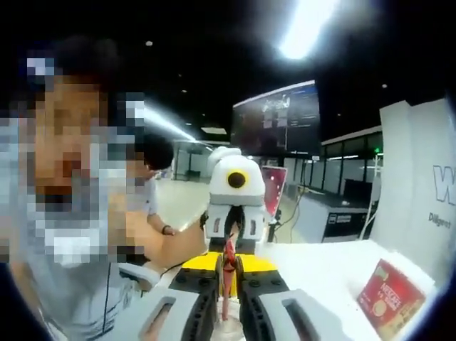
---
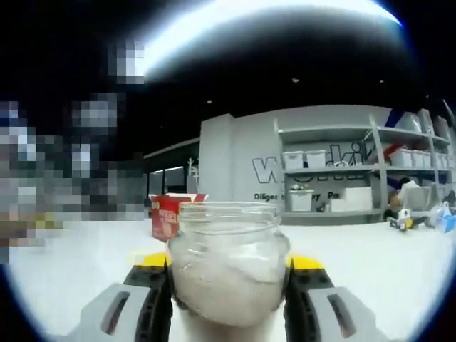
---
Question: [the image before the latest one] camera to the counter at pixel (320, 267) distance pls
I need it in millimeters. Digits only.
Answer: 469

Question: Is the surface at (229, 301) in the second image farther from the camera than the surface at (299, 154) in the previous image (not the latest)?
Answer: Nope

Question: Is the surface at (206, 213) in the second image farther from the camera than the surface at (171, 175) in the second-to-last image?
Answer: Nope

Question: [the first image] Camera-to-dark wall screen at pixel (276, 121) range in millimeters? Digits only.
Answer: 640

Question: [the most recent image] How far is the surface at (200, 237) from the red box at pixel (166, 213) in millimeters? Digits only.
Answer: 467

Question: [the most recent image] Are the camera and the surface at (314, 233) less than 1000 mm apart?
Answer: Yep

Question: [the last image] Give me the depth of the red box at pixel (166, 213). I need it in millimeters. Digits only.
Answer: 490

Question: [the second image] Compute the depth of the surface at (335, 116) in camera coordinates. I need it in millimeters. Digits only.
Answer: 1981

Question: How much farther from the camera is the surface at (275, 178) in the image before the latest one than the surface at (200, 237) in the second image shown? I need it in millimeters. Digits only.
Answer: 636

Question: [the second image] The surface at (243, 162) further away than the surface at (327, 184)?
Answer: Yep

